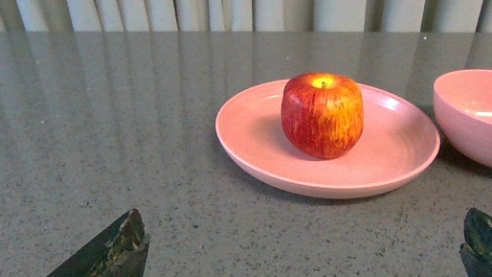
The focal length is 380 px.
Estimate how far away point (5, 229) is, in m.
0.266
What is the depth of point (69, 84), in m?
0.500
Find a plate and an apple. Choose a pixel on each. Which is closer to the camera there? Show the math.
Plate: pixel (398, 145), depth ≈ 35.2 cm
Apple: pixel (322, 109), depth ≈ 29.8 cm
Comparison: 29.8 < 35.2
Answer: apple
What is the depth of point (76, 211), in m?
0.283
